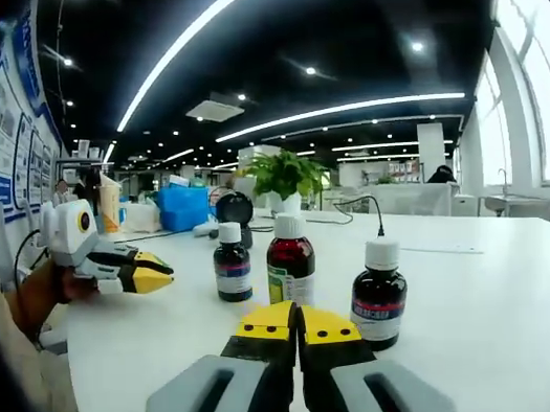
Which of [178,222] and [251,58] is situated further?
[251,58]

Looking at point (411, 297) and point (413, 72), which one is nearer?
point (411, 297)

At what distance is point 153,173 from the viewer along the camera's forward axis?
567.0 cm

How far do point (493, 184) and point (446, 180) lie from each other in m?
1.354

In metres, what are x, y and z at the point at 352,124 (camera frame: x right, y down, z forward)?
(1.784, -1.910, 4.700)

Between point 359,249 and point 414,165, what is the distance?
511.4cm

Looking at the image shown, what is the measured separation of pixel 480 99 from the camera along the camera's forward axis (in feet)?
7.270

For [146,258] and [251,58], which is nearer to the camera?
[146,258]

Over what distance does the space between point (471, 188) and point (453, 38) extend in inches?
126.01

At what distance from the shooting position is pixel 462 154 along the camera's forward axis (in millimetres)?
4016

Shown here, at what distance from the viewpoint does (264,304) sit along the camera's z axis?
0.253 meters

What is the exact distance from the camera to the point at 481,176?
2.677m

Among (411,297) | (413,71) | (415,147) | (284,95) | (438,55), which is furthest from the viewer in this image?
(415,147)

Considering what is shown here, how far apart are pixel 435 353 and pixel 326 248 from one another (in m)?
0.385

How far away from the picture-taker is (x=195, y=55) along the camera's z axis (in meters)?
2.540

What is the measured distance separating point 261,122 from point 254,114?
14.30 inches

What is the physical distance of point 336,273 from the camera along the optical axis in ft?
1.127

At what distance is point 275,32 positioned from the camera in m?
2.152

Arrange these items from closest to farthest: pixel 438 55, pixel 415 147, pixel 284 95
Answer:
pixel 438 55 < pixel 284 95 < pixel 415 147

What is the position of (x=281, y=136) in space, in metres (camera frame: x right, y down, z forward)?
(0.134, -1.734, 5.327)

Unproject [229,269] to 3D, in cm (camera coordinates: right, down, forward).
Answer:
(-5.6, 7.6, 25.7)

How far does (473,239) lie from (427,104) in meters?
4.485

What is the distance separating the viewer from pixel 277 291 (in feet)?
0.656
